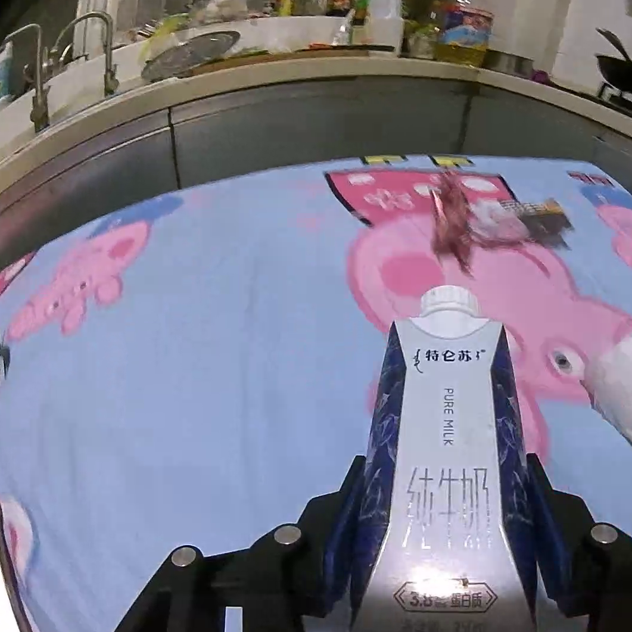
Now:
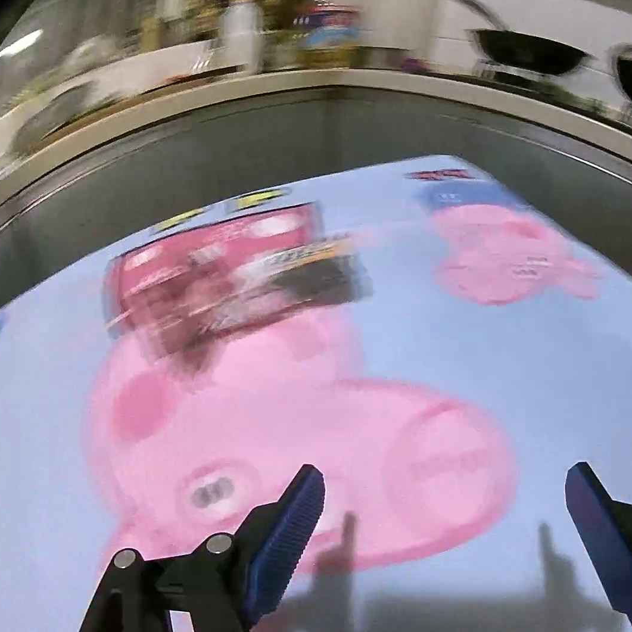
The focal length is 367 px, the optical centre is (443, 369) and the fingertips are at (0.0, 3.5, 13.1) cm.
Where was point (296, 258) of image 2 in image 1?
[523, 208]
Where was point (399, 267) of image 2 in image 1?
[582, 235]
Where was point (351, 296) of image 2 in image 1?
[558, 246]
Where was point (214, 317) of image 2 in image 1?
[471, 230]
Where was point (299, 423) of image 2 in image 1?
[551, 310]
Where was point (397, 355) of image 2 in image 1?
[597, 289]
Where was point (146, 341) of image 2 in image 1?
[399, 233]
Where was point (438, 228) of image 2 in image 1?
[601, 217]
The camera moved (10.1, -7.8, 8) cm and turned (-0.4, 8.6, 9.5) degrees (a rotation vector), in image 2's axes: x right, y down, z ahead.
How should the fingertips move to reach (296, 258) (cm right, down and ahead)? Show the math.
In image 1: (523, 208)
Lens distortion: too large to triangulate
Depth: about 25.6 cm
Right of the camera: about -11.2 cm
Down from the camera: about -8.6 cm
Offset = (right, down, depth) - fingertips = (-11.2, -8.6, 25.6) - (0.0, 3.5, 13.1) = (-11.2, -12.1, 12.5) cm
Between the fingers? no
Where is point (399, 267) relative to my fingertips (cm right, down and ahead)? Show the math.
In image 1: (582, 235)
Lens distortion: too large to triangulate
Depth: about 26.9 cm
Right of the camera: about -3.3 cm
Down from the camera: about -7.7 cm
Offset = (right, down, depth) - fingertips = (-3.3, -7.7, 26.9) - (0.0, 3.5, 13.1) = (-3.3, -11.2, 13.8) cm
Between the fingers? no
